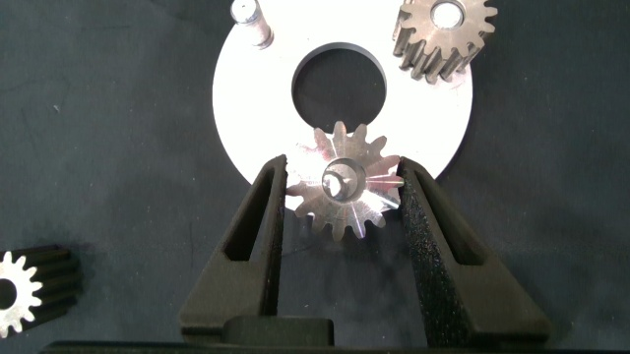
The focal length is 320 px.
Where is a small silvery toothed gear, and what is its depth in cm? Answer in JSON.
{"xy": [40, 279], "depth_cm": 15.5}
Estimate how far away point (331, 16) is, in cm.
17.0
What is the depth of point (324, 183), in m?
0.109
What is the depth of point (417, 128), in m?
0.162
